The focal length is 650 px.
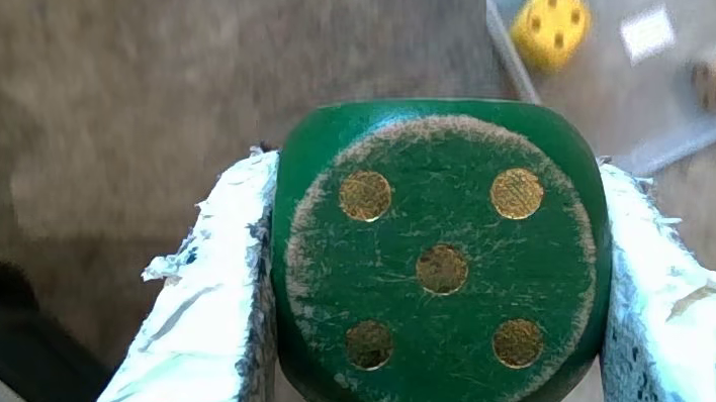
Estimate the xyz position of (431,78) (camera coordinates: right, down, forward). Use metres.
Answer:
(0.063, -0.106, 0.560)

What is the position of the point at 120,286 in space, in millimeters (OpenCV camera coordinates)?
(-212, 77, 582)

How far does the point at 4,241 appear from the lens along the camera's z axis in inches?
23.00

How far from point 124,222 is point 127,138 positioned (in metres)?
0.074

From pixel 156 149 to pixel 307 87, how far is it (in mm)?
144

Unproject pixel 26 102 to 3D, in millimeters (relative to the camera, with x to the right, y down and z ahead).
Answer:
(-291, -86, 576)

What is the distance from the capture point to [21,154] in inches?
22.80

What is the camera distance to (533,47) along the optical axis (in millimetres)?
509

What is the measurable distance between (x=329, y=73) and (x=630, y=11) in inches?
10.36

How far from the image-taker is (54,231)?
582mm

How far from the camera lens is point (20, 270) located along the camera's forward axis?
584mm

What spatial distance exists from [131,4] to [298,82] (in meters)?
0.159

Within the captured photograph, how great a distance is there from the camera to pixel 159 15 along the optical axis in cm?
56.7

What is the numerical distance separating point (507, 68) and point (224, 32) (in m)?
0.244

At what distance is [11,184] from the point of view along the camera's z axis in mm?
581

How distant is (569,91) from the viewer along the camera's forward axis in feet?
1.821

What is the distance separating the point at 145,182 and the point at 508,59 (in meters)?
0.329

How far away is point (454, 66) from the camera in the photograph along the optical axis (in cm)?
55.9
